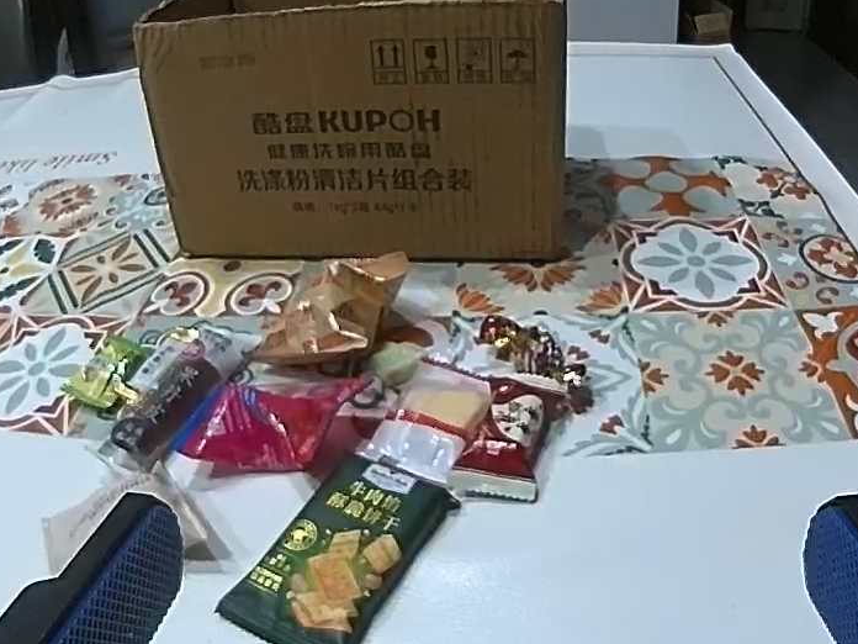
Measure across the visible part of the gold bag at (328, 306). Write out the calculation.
Actual span: about 4.6 cm
Endpoints: (293, 290), (380, 331)
Span in pixels = sqrt((380 - 293)^2 + (331 - 290)^2) = 96 px
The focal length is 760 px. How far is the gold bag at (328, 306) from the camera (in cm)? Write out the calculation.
Depth = focal length * actual span / span in pixels = 760 * 4.6 / 96 = 36.4 cm
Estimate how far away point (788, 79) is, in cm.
280.0
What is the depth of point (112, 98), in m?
0.733
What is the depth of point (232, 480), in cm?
29.8
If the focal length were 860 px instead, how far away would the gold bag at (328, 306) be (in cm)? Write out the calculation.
Depth = focal length * actual span / span in pixels = 860 * 4.6 / 96 = 41.2 cm
